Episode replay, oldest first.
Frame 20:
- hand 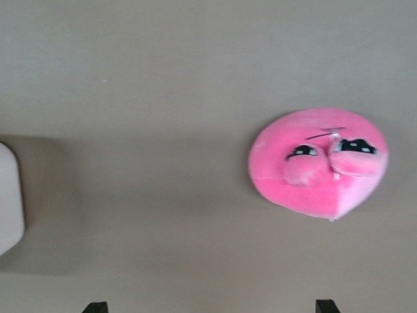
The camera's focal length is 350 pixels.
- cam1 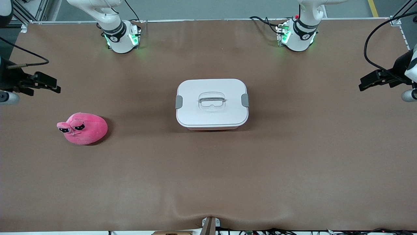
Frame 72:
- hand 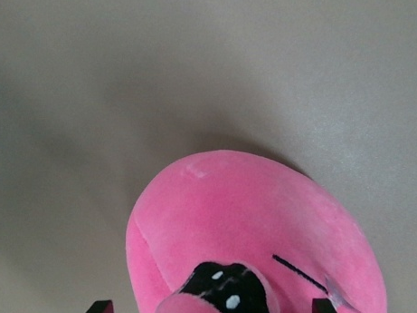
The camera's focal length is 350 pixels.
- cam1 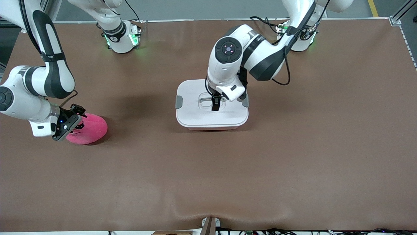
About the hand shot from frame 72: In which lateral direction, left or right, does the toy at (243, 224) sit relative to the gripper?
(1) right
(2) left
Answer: 1
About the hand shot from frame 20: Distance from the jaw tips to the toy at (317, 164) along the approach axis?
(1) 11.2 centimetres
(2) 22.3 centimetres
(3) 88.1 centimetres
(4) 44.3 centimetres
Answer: 2
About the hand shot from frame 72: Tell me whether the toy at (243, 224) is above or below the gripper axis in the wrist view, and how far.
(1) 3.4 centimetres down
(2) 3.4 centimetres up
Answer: 2
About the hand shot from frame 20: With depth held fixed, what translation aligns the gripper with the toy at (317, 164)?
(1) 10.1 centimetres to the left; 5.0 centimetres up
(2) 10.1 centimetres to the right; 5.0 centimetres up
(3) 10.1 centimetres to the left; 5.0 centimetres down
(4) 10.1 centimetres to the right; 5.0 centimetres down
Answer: 2
